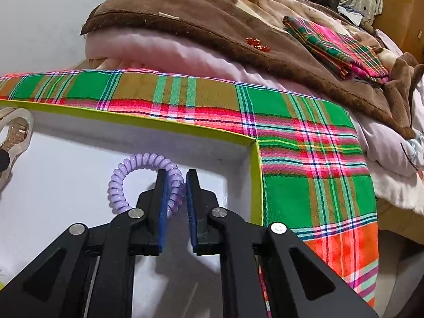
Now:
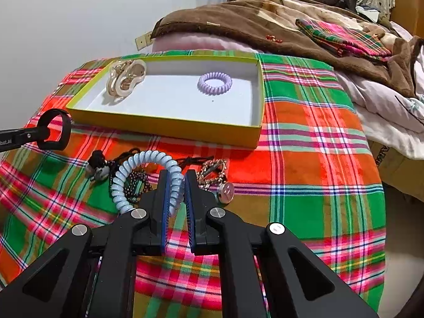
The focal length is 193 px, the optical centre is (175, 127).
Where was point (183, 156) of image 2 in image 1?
out of view
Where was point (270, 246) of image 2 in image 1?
on the gripper
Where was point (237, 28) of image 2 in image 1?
[205, 24]
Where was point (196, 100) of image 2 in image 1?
hidden
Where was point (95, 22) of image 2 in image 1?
[35, 7]
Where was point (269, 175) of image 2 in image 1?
out of view
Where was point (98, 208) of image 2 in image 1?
out of view
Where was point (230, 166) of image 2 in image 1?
out of view
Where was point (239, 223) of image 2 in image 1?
on the gripper
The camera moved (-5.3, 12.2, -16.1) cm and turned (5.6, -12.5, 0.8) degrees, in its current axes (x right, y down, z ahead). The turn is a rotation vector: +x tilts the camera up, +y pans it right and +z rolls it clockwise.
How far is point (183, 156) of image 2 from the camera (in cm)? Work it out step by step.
In image 1: out of view, so can't triangulate
Depth: about 20.8 cm
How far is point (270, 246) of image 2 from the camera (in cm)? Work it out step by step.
In image 1: it moves with the camera, so can't triangulate
Depth: about 5.8 cm
